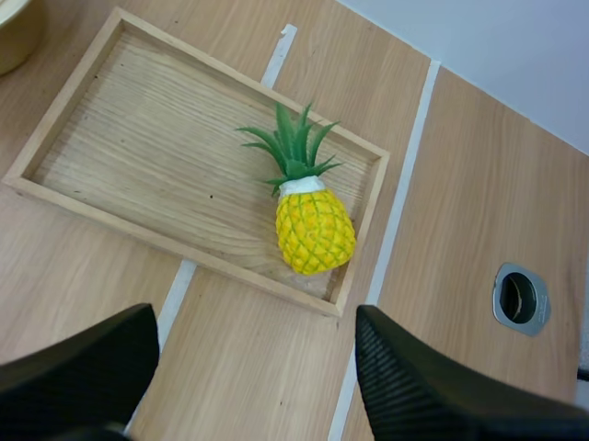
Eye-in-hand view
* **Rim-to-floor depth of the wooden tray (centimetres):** 1.5 centimeters
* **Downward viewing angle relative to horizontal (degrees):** 69 degrees
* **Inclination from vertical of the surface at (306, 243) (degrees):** 52 degrees
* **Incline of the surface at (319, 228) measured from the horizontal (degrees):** 16 degrees
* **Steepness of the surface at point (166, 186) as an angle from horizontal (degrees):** 0 degrees
